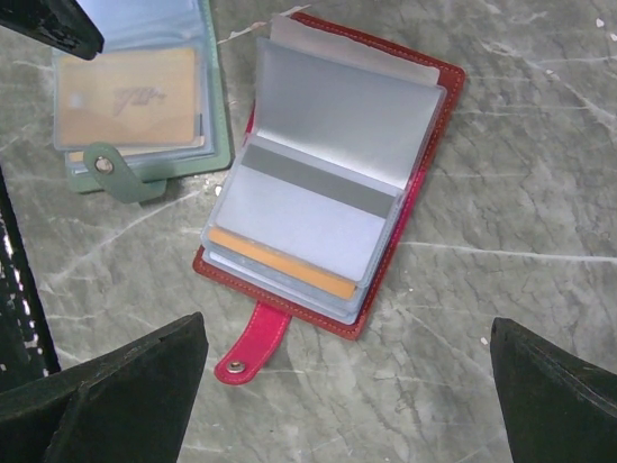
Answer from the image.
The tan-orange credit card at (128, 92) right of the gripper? no
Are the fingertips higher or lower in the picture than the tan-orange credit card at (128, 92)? lower
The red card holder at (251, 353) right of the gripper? no
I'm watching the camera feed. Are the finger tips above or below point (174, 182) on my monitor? below
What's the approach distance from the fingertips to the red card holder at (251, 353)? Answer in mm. around 53 mm
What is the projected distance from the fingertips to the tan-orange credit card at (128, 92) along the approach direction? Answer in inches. around 7.0 in
